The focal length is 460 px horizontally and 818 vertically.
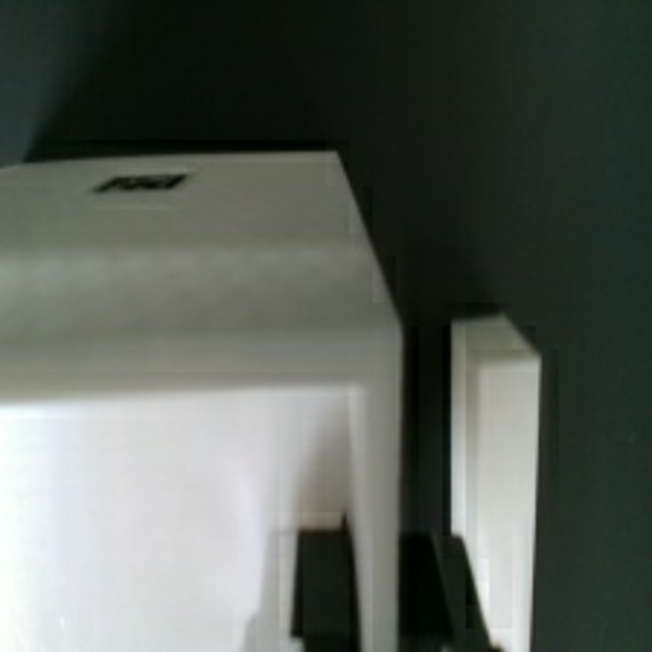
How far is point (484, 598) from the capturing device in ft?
0.546

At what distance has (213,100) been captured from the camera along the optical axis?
16.5cm

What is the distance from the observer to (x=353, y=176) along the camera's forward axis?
17.1 centimetres

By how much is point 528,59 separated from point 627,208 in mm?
53

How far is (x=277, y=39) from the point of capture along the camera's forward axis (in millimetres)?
163

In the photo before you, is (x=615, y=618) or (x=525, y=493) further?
(x=615, y=618)

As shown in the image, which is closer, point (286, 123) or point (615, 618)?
point (286, 123)

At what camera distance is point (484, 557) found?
164 mm

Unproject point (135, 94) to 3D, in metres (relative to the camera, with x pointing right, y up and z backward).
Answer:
(-0.069, 0.045, -0.163)

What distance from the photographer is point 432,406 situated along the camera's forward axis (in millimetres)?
187

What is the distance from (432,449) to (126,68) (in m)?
0.141

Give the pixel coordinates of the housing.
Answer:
[176,292]

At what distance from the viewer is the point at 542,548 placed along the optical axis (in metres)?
0.200

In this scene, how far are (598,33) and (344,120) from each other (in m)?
0.094

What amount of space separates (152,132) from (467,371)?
124 mm

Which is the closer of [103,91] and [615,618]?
[103,91]

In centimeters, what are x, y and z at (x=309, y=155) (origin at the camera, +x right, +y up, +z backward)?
(-0.8, 3.4, -16.7)

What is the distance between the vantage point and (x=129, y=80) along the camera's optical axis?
16.2cm
